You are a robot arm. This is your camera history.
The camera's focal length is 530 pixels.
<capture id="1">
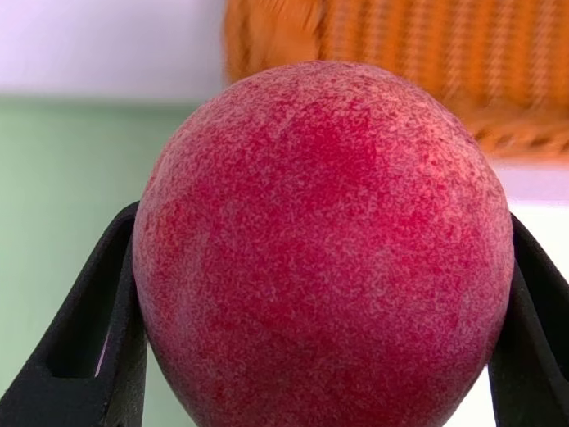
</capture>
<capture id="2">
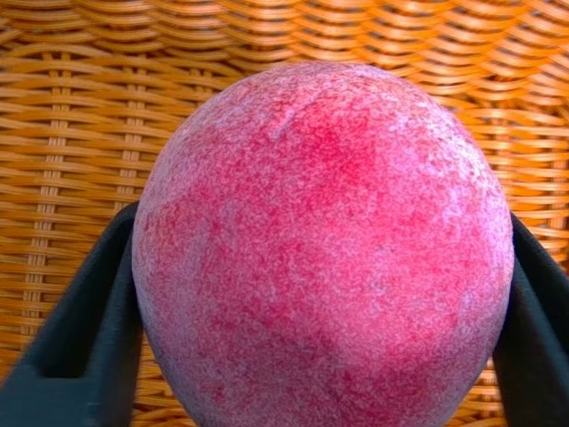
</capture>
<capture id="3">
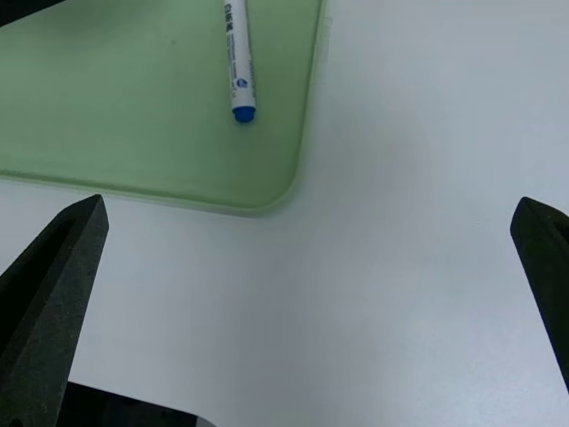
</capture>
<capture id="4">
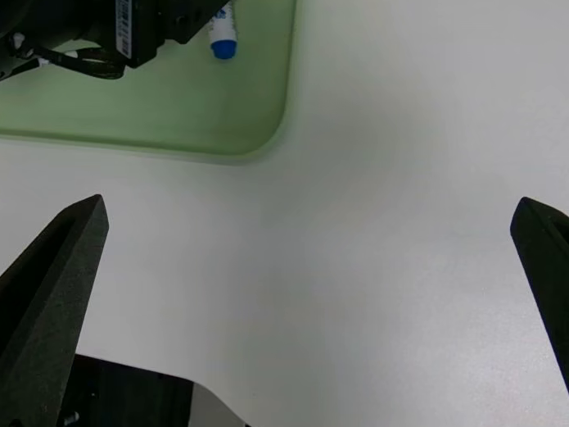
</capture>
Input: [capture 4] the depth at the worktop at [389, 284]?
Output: 315 millimetres.
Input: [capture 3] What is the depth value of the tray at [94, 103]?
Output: 398 millimetres.
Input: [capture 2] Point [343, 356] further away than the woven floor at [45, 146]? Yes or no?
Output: No.
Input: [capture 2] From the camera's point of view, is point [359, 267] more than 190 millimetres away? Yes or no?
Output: No.
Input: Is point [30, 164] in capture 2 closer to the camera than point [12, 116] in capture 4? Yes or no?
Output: Yes.
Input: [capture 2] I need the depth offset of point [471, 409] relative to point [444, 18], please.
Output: 30 millimetres.
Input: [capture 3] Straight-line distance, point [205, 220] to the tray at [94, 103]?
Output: 127 millimetres.
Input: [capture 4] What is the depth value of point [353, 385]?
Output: 320 millimetres.
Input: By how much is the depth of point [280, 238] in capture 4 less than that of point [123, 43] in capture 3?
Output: 68 millimetres.
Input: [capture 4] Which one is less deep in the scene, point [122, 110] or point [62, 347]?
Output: Point [62, 347].
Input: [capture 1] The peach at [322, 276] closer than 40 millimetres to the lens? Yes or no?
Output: No.
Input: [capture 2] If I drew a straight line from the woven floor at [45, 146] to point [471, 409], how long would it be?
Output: 184 millimetres.
